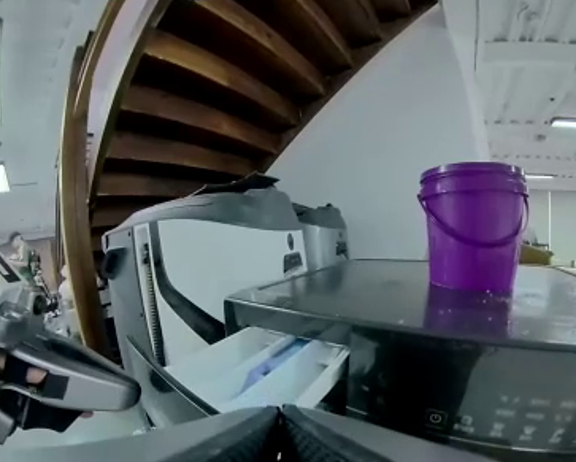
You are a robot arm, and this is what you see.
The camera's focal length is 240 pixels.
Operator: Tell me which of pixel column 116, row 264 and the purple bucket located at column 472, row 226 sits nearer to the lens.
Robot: the purple bucket located at column 472, row 226
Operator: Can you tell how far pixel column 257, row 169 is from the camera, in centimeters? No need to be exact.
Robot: approx. 204 cm
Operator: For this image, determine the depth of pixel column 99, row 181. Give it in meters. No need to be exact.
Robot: approx. 1.18 m
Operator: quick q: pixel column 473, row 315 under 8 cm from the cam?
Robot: nope
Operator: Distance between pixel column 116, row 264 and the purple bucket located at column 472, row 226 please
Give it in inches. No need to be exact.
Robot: approx. 36 in
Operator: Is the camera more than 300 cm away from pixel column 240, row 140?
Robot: nope
